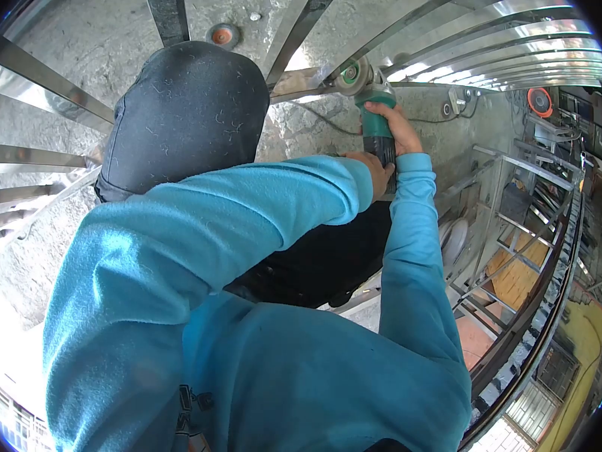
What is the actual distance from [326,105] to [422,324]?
1.979 feet

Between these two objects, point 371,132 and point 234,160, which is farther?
point 371,132

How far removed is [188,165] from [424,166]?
15.10 inches

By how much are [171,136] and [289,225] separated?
112 millimetres

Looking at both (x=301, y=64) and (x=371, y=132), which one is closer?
(x=371, y=132)

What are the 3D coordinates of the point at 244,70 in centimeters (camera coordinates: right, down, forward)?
(-3.8, -10.9, 13.2)

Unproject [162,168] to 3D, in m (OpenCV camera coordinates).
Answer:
(-0.098, -0.041, 0.139)

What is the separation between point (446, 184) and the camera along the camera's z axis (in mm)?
974

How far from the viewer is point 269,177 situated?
0.575ft

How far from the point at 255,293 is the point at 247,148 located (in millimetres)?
280

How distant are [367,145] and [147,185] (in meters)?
0.369

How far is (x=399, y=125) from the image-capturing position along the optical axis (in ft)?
1.161

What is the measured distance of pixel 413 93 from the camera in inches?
26.79

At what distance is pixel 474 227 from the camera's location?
55.14 inches

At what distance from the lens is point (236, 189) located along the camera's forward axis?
15.6 centimetres

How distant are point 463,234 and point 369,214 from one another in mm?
1019

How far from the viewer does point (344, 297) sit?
497 mm

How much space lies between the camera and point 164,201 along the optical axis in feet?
0.414

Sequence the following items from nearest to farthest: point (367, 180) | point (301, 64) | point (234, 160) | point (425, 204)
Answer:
point (234, 160)
point (367, 180)
point (425, 204)
point (301, 64)

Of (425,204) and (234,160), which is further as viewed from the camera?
(425,204)

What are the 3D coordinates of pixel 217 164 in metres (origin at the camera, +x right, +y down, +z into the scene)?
(-0.063, -0.046, 0.162)

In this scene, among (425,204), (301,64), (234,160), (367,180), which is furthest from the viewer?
(301,64)

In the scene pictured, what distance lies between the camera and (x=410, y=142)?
365 mm
